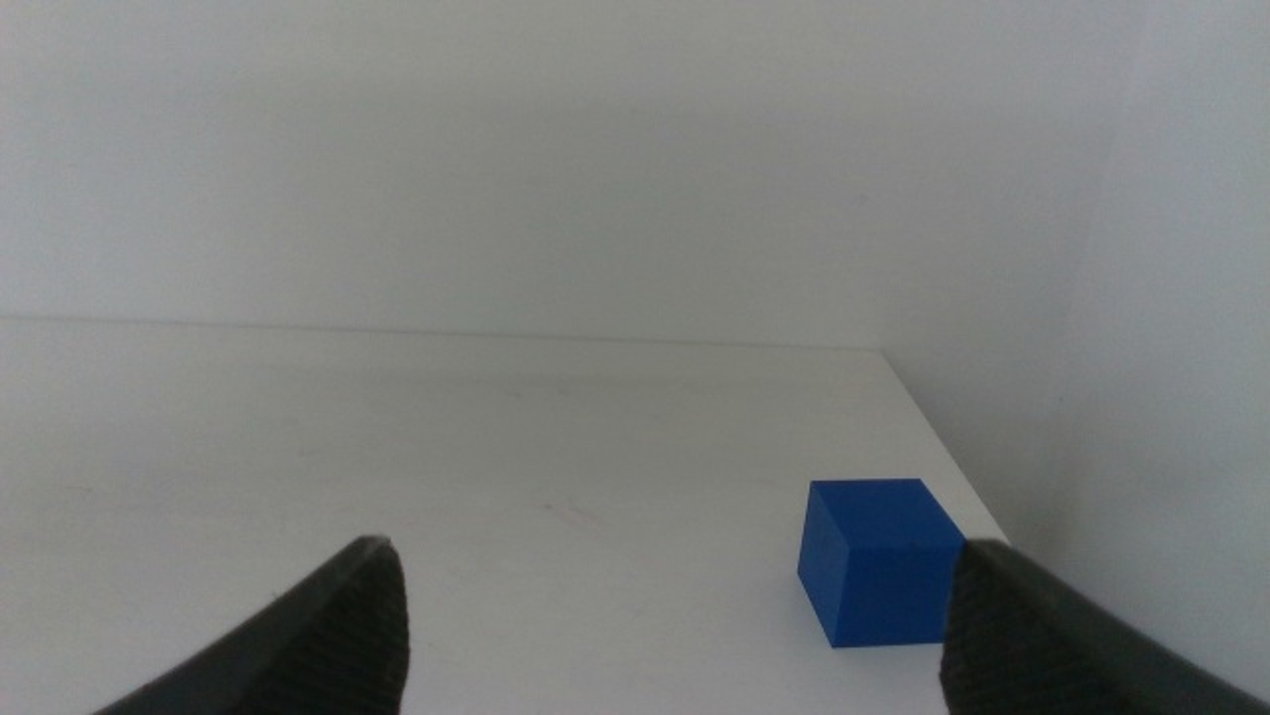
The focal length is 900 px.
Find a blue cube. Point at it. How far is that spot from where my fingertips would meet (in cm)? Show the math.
Where the fingertips would meet: at (685, 595), depth ≈ 11.9 cm
Blue cube: at (884, 539), depth ≈ 36.0 cm
Ahead = object depth - fingertip depth = 36.0 - 11.9 = 24.1 cm
Right of the fingertips ≈ 9.3 cm
Down from the fingertips ≈ 4.2 cm
Distance = √(ahead² + right² + down²) = √(24.1² + 9.3² + 4.2²) = 26.2 cm
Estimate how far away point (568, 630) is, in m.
0.379
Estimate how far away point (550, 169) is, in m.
0.619
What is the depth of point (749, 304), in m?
0.662
